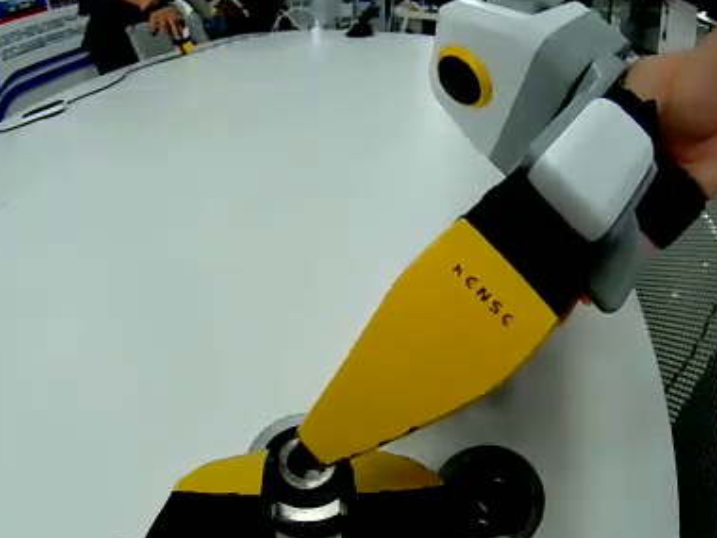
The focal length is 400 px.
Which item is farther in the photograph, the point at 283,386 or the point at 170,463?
the point at 283,386

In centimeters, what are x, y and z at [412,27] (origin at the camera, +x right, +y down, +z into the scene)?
(83.6, -325.3, 470.8)

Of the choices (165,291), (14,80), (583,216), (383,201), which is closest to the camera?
(583,216)

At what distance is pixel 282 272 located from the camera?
0.743ft

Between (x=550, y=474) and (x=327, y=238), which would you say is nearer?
(x=550, y=474)

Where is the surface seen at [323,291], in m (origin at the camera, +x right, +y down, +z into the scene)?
(-0.019, 0.012, 0.216)

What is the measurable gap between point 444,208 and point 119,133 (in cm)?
42.9

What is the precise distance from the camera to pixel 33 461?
117mm

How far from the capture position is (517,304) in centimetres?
8.0

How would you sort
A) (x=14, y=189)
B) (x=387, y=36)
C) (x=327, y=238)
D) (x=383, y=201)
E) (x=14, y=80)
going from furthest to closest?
(x=14, y=80) > (x=387, y=36) > (x=14, y=189) > (x=383, y=201) > (x=327, y=238)

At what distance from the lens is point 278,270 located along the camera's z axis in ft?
0.747

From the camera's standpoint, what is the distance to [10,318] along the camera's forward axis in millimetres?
181

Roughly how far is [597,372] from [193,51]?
52.66 inches

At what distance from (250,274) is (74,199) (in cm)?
22.3

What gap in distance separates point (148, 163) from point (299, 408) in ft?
1.049

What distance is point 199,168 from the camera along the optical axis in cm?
33.9

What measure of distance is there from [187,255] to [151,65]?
3.418ft

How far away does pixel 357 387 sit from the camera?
0.092 meters

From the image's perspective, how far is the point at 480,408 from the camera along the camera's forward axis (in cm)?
16.1

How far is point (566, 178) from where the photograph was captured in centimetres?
7.9

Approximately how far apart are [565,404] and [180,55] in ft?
4.295

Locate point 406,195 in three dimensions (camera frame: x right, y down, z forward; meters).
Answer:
(0.038, -0.056, 0.303)

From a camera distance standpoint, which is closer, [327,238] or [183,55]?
[327,238]
